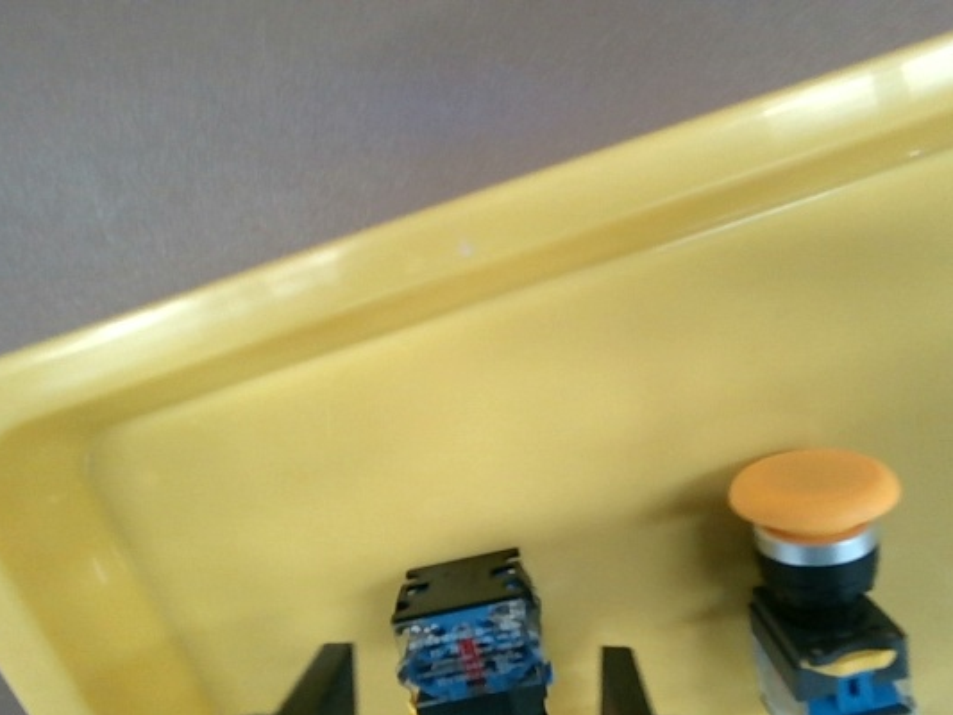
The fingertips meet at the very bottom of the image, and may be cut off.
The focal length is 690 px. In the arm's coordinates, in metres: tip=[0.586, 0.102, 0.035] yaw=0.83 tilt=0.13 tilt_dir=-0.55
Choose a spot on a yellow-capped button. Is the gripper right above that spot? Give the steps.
Yellow-capped button: pixel (812, 496)
Spot straight below the gripper: (483, 663)
Error right in the picture ≈ 0.082 m
Error up in the picture ≈ 0.040 m
Picture right, in the arm's axes = (cos(yaw), sin(yaw)) = (cos(0.83), sin(0.83)) = (0.675, 0.738)
Picture up, in the arm's axes = (-sin(yaw), cos(yaw)) = (-0.738, 0.675)
Move = error right × picture right + error up × picture up = 0.082 × (0.675, 0.738) + 0.040 × (-0.738, 0.675) = (0.026, 0.088) m
Goal = tip + move = (0.586, 0.102) + (0.026, 0.088) = (0.612, 0.190) m
Distance to move = √(0.026² + 0.088²) = 0.092 m
Lined up (within 0.02 m)? 0.092 ≥ 0.02, so no
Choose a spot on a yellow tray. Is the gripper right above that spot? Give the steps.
Yellow tray: pixel (542, 365)
Spot straight below the gripper: (483, 663)
Error right in the picture ≈ 0.017 m
Error up in the picture ≈ 0.070 m
Picture right, in the arm's axes = (cos(yaw), sin(yaw)) = (cos(0.83), sin(0.83)) = (0.675, 0.738)
Picture up, in the arm's axes = (-sin(yaw), cos(yaw)) = (-0.738, 0.675)
Move = error right × picture right + error up × picture up = 0.017 × (0.675, 0.738) + 0.070 × (-0.738, 0.675) = (-0.040, 0.060) m
Goal = tip + move = (0.586, 0.102) + (-0.040, 0.060) = (0.546, 0.162) m
Distance to move = √((-0.040)² + 0.060²) = 0.072 m
Lined up (within 0.02 m)? 0.072 ≥ 0.02, so no
